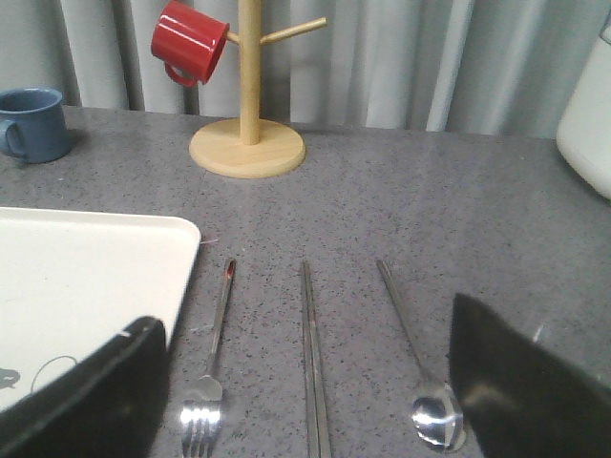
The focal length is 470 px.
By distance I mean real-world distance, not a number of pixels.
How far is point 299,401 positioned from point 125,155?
39.9 centimetres

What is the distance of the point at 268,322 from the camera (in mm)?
382

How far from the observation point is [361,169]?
0.60m

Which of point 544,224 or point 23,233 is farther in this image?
point 544,224

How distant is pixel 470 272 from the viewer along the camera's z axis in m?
0.45

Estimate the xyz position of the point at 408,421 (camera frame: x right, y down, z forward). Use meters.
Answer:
(0.071, 0.138, 0.320)

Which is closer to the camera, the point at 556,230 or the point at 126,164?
the point at 556,230

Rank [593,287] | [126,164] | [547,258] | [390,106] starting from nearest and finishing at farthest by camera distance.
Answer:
[593,287], [547,258], [126,164], [390,106]

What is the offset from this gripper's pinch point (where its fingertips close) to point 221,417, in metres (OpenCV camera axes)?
(-0.057, 0.101, 0.198)

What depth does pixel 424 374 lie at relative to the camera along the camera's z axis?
0.35 metres

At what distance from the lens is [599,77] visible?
542mm

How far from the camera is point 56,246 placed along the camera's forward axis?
1.436 ft

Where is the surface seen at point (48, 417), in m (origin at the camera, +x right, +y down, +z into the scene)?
(-0.039, 0.031, 0.073)

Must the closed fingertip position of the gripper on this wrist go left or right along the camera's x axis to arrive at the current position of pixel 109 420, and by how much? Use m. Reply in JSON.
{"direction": "left", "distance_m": 0.038}

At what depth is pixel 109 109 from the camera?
2.289 ft

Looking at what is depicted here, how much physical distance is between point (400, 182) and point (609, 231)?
230 mm

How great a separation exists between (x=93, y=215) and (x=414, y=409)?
0.34 m

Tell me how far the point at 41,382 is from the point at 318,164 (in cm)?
38.6

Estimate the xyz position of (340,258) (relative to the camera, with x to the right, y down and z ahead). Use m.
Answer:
(0.037, 0.039, 0.454)

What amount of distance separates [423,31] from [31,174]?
0.53 m

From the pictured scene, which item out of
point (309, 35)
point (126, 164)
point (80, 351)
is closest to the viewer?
point (80, 351)

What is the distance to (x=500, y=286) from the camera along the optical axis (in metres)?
0.43

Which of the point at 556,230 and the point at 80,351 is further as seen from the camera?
the point at 556,230

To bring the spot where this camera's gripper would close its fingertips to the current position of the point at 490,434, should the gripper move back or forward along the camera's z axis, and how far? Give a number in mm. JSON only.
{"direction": "back", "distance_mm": 19}

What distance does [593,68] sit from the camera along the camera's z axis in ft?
1.82

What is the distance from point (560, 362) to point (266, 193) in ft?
1.52

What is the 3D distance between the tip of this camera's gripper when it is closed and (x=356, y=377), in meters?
0.25
